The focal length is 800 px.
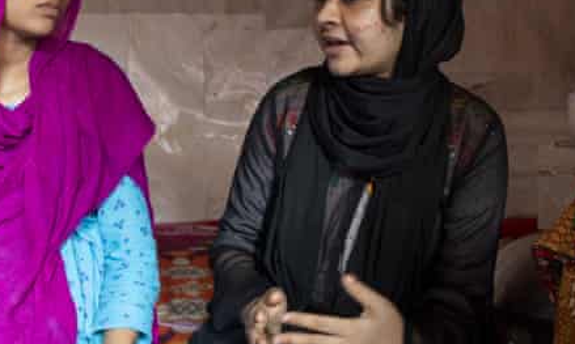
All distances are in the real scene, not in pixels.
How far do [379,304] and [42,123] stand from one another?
0.61 m

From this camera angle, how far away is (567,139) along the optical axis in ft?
12.3

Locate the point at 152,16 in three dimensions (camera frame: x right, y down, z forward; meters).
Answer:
(-0.67, -0.77, 3.93)

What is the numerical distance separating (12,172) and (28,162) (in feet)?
0.10

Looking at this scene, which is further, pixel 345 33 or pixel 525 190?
pixel 525 190

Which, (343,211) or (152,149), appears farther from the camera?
(152,149)

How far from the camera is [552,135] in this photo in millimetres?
4211

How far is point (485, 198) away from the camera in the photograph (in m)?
1.45

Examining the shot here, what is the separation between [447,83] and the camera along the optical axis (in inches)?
60.0

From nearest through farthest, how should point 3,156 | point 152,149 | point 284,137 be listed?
point 3,156
point 284,137
point 152,149

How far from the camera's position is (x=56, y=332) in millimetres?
1233

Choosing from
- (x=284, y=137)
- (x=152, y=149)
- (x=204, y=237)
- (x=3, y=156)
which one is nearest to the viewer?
(x=3, y=156)

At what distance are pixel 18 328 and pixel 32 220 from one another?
0.17m

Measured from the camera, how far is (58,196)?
4.21ft

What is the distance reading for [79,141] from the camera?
1328 mm

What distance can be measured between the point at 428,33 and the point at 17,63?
719mm

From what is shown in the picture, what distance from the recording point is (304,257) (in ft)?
4.69

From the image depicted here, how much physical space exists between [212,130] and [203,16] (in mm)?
567

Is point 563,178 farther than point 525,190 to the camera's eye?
No

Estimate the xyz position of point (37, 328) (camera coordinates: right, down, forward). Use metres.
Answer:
(-0.39, 0.25, 1.22)

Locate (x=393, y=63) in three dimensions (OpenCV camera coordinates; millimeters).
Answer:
(190, -196, 1480)

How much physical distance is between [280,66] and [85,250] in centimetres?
281

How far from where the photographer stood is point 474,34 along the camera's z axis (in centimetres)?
417
